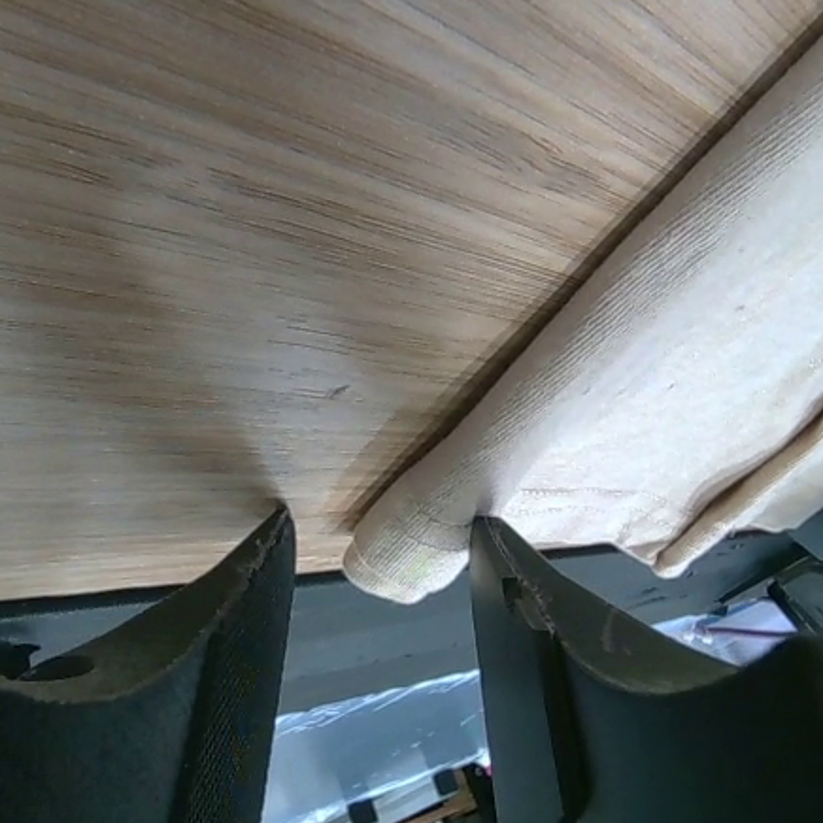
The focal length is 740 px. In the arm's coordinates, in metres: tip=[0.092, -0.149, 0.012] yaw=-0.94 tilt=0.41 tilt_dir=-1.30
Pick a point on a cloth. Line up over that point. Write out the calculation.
Cloth: pixel (674, 414)
Spot straight below the gripper: (385, 519)
Gap right in the image ≈ 0.071 m
Gap up in the image ≈ -0.003 m
Image right, in the arm's axes = (cos(yaw), sin(yaw)) = (cos(-0.94), sin(-0.94)) = (0.590, -0.808)
Image up, in the arm's axes = (-sin(yaw), cos(yaw)) = (0.808, 0.590)
Move = gap right · image right + gap up · image up = 0.071 · (0.590, -0.808) + (-0.003) · (0.808, 0.590) = (0.039, -0.059) m
Goal = tip + move = (0.092, -0.149) + (0.039, -0.059) = (0.131, -0.208) m
Length of the move = √(0.039² + (-0.059)²) = 0.071 m
Lined up before moving (within 0.02 m)? 0.071 ≥ 0.02, so no
